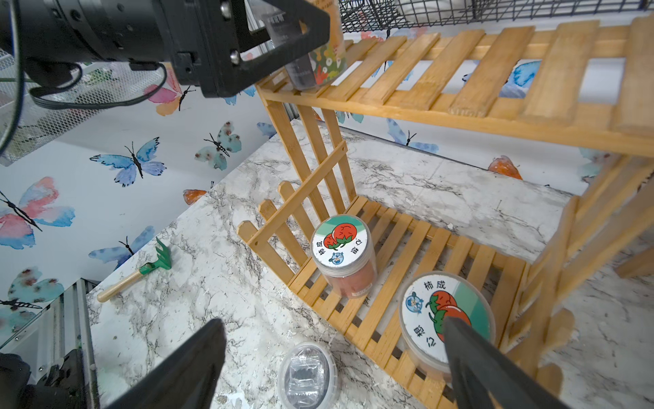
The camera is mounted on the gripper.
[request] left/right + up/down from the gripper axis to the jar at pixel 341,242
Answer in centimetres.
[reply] Right by 1.5 cm, then down by 9.0 cm.
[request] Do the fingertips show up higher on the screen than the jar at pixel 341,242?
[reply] No.
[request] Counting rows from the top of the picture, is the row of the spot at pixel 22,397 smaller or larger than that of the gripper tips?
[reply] Larger.
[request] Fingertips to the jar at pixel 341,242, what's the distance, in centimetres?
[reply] Approximately 20.7 cm.
